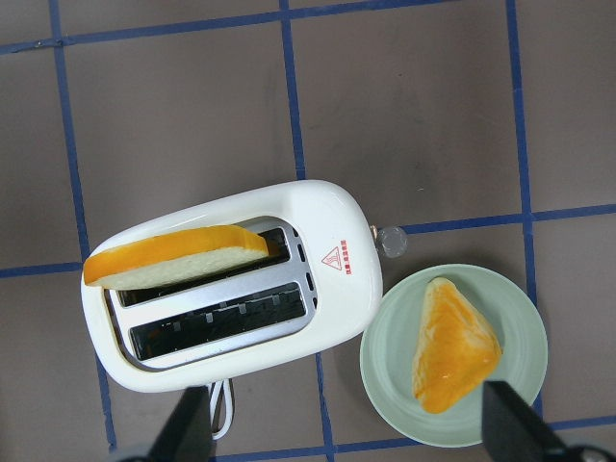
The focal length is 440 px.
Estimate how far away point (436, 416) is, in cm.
49.4
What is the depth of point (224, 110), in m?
0.477
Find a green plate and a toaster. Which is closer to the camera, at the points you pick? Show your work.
Green plate: at (390, 339), depth ≈ 49.3 cm
Toaster: at (276, 310), depth ≈ 34.2 cm
Depths: 34.2 < 49.3
Closer to the camera: toaster
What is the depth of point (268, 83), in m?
0.475
